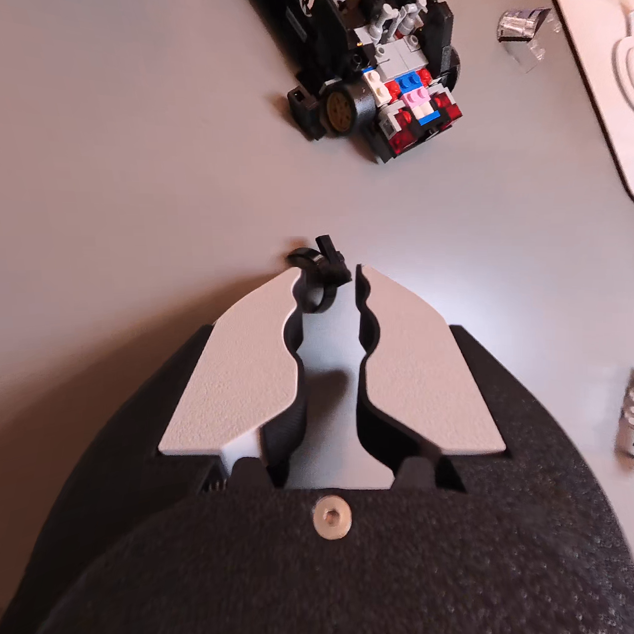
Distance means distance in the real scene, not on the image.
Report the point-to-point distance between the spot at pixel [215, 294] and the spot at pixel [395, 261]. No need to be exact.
about 9 cm
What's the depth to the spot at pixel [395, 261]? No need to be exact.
about 17 cm
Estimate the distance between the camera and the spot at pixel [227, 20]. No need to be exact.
about 15 cm
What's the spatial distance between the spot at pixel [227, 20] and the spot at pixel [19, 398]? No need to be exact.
about 18 cm
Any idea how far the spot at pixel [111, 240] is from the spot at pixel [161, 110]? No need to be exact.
about 6 cm
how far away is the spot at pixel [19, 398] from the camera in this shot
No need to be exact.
about 11 cm
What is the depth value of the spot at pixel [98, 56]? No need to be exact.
about 13 cm
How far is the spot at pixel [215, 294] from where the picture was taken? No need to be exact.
about 14 cm
